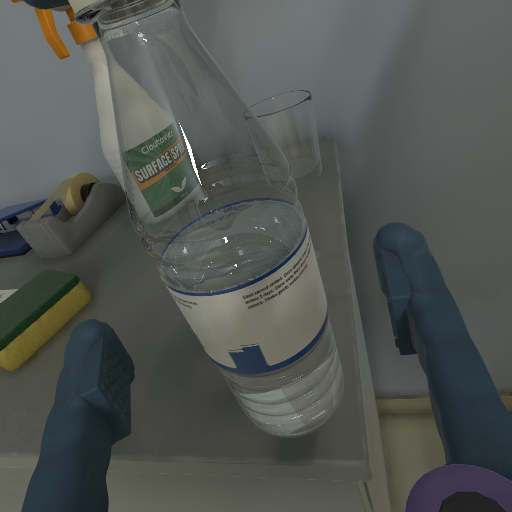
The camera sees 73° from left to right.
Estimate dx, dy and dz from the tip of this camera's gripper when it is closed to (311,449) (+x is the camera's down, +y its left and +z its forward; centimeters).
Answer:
(8.2, -3.2, 4.3)

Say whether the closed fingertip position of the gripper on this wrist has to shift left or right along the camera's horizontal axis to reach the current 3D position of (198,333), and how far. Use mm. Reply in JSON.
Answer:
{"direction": "left", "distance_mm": 20}

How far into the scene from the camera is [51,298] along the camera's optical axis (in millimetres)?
318

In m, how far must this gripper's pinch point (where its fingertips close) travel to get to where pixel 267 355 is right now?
0.025

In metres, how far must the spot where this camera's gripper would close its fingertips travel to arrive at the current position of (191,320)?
0.024

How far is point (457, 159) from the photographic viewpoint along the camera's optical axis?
522 millimetres

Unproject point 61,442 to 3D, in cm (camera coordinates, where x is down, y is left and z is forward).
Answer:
(4.7, 4.9, 8.7)

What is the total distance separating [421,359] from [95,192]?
0.509 metres

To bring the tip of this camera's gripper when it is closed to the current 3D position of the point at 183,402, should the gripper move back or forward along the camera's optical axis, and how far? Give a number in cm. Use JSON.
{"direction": "forward", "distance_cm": 8.9}

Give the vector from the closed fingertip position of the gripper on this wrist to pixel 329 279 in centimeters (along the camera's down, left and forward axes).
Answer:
(0.1, -6.2, 13.9)

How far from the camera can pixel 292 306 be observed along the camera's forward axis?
0.133m

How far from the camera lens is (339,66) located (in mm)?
469

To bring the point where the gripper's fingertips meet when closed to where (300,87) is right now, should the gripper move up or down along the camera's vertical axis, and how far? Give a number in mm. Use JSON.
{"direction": "up", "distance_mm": 258}

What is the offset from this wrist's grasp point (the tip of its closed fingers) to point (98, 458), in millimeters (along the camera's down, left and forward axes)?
(36, 38, -42)

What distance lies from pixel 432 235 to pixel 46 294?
58.6 cm

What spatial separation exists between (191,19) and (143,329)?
41.2 centimetres

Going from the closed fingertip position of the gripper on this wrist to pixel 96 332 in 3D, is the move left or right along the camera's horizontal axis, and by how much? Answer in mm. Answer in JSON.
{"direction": "left", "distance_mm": 53}

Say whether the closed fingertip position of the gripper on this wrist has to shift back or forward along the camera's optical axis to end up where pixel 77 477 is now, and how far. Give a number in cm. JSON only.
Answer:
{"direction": "back", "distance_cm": 5.7}

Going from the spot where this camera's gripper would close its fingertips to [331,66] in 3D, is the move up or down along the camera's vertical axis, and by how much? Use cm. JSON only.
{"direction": "up", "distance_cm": 27.6}

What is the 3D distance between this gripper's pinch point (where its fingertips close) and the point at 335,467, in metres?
0.104
